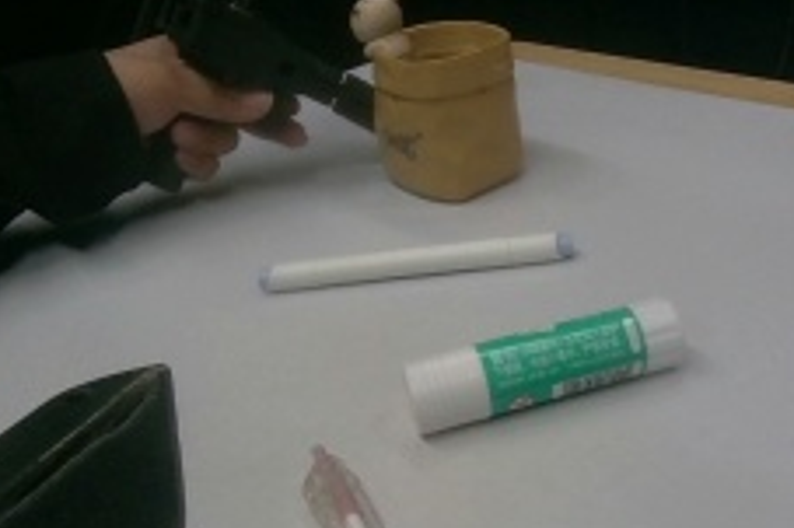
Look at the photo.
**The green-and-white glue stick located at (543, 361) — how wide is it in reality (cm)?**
2.2 centimetres

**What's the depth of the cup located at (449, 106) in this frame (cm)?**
38.4 centimetres

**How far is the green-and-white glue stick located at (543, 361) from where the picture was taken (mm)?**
253 millimetres

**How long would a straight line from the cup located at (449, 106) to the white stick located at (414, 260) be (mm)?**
92 millimetres

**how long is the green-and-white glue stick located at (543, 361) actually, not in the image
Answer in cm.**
9.5 centimetres

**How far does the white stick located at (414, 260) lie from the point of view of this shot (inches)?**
13.6 inches

